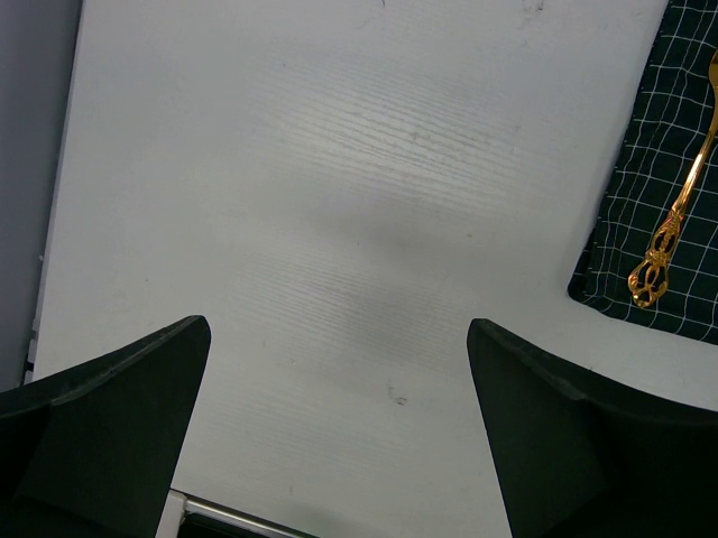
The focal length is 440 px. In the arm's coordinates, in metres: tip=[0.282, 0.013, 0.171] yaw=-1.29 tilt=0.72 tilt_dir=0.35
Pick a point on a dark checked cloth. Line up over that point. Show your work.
Dark checked cloth: pixel (671, 114)
Going straight down, the gripper lands at: (361, 265)
Error right in the picture ≈ 0.184 m
Error up in the picture ≈ 0.095 m
Picture right, in the arm's axes = (cos(yaw), sin(yaw)) = (cos(-1.29), sin(-1.29)) = (0.277, -0.961)
Picture up, in the arm's axes = (-sin(yaw), cos(yaw)) = (0.961, 0.277)
Move = error right × picture right + error up × picture up = 0.184 × (0.277, -0.961) + 0.095 × (0.961, 0.277) = (0.142, -0.151) m
Goal = tip + move = (0.282, 0.013) + (0.142, -0.151) = (0.424, -0.138) m
Distance to move = √(0.142² + (-0.151)²) = 0.207 m
Lined up before the move (within 0.02 m)? 0.207 ≥ 0.02, so no
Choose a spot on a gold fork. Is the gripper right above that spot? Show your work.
Gold fork: pixel (649, 277)
Going straight down, the gripper lands at: (361, 265)
Error right in the picture ≈ 0.184 m
Error up in the picture ≈ -0.003 m
Picture right, in the arm's axes = (cos(yaw), sin(yaw)) = (cos(-1.29), sin(-1.29)) = (0.277, -0.961)
Picture up, in the arm's axes = (-sin(yaw), cos(yaw)) = (0.961, 0.277)
Move = error right × picture right + error up × picture up = 0.184 × (0.277, -0.961) + (-0.003) × (0.961, 0.277) = (0.048, -0.178) m
Goal = tip + move = (0.282, 0.013) + (0.048, -0.178) = (0.330, -0.165) m
Distance to move = √(0.048² + (-0.178)²) = 0.184 m
Lined up (within 0.02 m)? 0.184 ≥ 0.02, so no
